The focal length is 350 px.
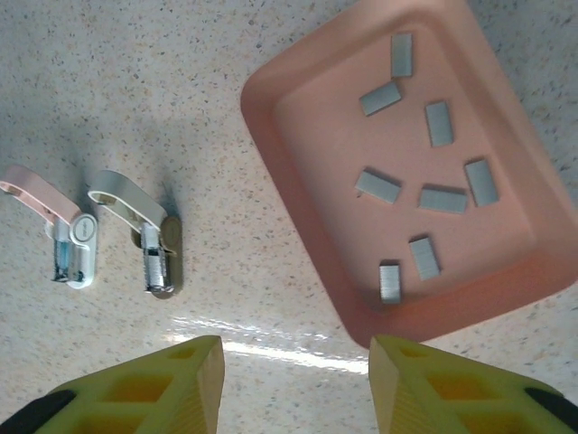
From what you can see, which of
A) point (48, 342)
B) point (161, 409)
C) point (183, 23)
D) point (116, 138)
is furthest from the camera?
point (48, 342)

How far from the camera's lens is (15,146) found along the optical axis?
31.2 centimetres

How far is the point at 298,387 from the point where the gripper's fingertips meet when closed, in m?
0.190

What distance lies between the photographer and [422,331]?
0.203 m

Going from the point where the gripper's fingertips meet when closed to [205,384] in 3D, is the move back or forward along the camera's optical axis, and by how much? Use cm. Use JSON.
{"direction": "back", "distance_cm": 1.7}

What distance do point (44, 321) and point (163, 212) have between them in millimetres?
177

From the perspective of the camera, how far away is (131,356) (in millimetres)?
298

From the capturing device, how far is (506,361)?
0.732 feet

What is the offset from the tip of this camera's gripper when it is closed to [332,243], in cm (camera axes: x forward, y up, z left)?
(14.9, 1.9, -2.8)

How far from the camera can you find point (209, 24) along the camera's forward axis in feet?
0.840

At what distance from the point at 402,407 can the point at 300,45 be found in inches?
7.51

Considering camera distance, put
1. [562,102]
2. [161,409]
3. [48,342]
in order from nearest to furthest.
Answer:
[161,409]
[562,102]
[48,342]

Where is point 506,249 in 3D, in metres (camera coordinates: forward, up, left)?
(0.216, -0.017, -0.133)

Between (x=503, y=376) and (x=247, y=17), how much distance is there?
26.0 cm

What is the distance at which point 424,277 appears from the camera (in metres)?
0.227

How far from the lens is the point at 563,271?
0.179 metres

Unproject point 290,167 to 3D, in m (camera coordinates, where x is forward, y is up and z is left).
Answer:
(0.241, 0.036, 0.000)

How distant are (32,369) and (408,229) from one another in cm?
36.0

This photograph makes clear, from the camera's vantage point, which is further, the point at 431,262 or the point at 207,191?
the point at 207,191

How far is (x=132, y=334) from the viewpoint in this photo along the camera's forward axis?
0.970ft

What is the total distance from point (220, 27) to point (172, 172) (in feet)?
0.366

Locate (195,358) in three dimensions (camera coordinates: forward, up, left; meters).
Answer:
(0.075, -0.029, 0.020)

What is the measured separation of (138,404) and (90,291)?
0.942ft

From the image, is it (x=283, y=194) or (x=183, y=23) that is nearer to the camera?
(x=283, y=194)

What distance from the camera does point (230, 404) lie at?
0.277m

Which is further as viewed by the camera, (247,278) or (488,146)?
(247,278)

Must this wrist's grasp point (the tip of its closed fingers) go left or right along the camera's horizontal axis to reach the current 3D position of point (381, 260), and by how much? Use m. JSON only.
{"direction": "right", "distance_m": 0.060}
